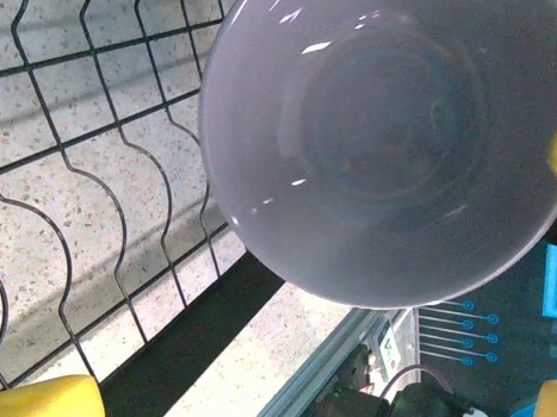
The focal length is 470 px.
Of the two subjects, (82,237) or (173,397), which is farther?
(82,237)

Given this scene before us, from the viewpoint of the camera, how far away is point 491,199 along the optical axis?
202 mm

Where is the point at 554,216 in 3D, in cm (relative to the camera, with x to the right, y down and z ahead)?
(10.9, 0.3, 17.6)

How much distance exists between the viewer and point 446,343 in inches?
30.38

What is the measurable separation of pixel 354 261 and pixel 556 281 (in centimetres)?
57.1

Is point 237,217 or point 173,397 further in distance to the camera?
point 173,397

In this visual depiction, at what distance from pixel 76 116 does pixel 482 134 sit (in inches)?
8.31

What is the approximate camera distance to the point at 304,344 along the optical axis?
480 mm

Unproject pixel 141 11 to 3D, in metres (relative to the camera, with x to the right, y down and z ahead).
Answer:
(-0.082, -0.119, 0.292)

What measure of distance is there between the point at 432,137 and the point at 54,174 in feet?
0.644

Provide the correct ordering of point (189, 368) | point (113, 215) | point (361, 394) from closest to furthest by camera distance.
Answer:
point (189, 368), point (113, 215), point (361, 394)

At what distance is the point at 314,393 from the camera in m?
0.503

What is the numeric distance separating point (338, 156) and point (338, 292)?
0.073 metres

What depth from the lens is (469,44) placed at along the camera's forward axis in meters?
0.205

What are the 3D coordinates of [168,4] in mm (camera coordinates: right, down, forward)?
(-70, -131, 308)

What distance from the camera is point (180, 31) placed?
1.031ft

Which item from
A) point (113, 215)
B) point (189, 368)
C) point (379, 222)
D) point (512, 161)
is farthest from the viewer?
point (113, 215)

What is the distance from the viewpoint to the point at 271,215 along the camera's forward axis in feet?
0.703

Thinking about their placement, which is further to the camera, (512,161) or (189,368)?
(189,368)

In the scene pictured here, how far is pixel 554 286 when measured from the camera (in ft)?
2.110

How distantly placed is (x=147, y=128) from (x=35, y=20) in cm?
8.2

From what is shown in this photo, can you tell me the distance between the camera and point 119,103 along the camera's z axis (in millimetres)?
284

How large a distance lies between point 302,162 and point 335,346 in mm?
362
